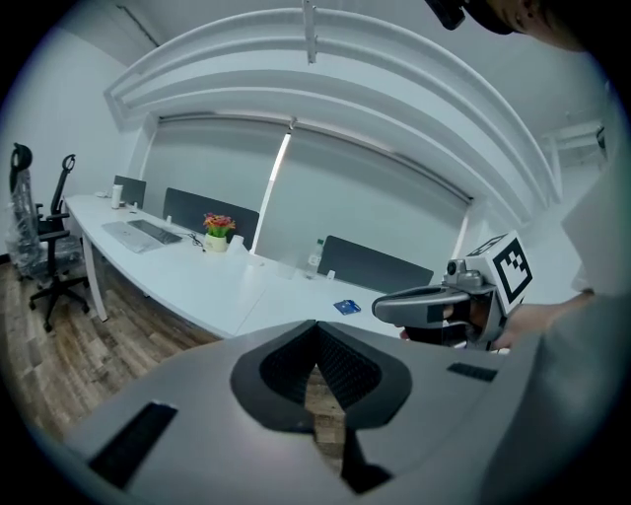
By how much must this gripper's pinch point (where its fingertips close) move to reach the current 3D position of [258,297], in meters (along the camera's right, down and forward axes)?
(-0.201, 0.114, 0.370)

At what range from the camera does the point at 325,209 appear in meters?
1.091

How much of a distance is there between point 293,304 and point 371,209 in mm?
909

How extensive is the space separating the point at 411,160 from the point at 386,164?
23.0cm

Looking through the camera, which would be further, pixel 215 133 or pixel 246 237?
pixel 215 133

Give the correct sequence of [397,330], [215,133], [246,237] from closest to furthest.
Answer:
[397,330] < [246,237] < [215,133]

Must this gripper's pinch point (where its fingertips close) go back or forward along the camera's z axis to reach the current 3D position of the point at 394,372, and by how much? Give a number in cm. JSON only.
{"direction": "back", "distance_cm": 6.9}

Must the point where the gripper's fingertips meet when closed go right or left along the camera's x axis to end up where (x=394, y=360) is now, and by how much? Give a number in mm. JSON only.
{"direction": "right", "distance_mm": 24}

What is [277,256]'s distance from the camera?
1.157m

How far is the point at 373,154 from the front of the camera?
3.325 ft

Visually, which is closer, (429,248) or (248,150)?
(248,150)

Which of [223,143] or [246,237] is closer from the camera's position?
[246,237]

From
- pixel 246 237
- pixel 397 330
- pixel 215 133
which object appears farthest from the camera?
pixel 215 133

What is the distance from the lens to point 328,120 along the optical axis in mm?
905

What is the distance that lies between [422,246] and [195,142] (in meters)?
2.272

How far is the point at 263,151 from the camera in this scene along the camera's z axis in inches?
40.36

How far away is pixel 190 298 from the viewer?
1.117 feet

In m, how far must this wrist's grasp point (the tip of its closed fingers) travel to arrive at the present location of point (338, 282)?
0.776

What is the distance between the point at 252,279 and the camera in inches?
22.94

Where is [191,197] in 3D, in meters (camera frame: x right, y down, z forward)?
(-0.802, -0.332, 0.779)

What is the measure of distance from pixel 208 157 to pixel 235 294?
51.56 inches

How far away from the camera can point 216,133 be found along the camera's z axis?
99.2 centimetres

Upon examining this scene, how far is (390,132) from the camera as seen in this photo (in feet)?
2.684

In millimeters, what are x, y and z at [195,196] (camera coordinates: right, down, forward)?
(-766, -333, 779)

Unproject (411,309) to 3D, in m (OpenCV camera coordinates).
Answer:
(0.100, 0.063, 0.133)

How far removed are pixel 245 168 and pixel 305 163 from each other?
47.8 centimetres

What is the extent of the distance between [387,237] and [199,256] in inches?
48.41
